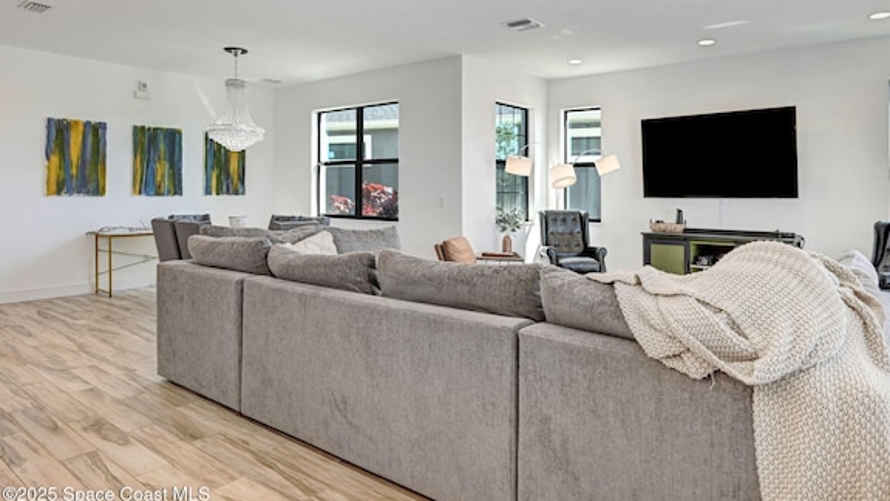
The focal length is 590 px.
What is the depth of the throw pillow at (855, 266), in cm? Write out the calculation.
Opposite edges: (841, 254), (879, 287)
True span ≈ 26.7 cm
Apparent span = √((879 − 841)² + (287 − 254)²) = 50 px
Distance from the camera = focal length × true span ÷ apparent span = 590 × 26.7 ÷ 50 = 315.1 cm
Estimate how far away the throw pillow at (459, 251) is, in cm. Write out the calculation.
Opposite edges: (442, 249), (473, 249)
True span ≈ 25.4 cm
Apparent span = 473 − 442 = 31 px
Distance from the camera = focal length × true span ÷ apparent span = 590 × 25.4 ÷ 31 = 483.4 cm
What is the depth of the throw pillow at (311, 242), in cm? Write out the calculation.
Opposite edges: (289, 246), (336, 246)
True span ≈ 30.7 cm
Apparent span = 336 − 289 = 47 px
Distance from the camera = focal length × true span ÷ apparent span = 590 × 30.7 ÷ 47 = 385.4 cm
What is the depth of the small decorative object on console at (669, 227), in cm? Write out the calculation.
Opposite edges: (649, 226), (685, 226)
True span ≈ 39.2 cm
Apparent span = 685 − 649 = 36 px
Distance from the camera = focal length × true span ÷ apparent span = 590 × 39.2 ÷ 36 = 642.4 cm
